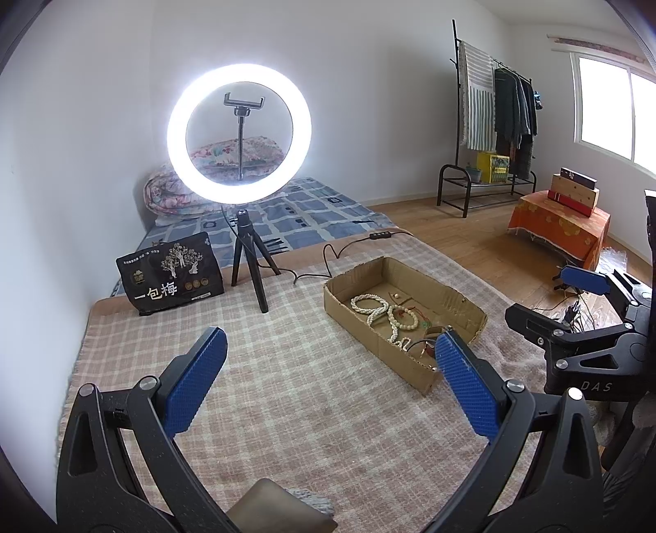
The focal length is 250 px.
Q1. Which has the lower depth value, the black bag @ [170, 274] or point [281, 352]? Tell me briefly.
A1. Out of the black bag @ [170, 274] and point [281, 352], closest to the camera is point [281, 352].

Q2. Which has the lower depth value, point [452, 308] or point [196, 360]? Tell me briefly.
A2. Out of point [452, 308] and point [196, 360], closest to the camera is point [196, 360].

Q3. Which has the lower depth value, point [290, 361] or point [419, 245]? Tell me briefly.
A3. Out of point [290, 361] and point [419, 245], closest to the camera is point [290, 361].

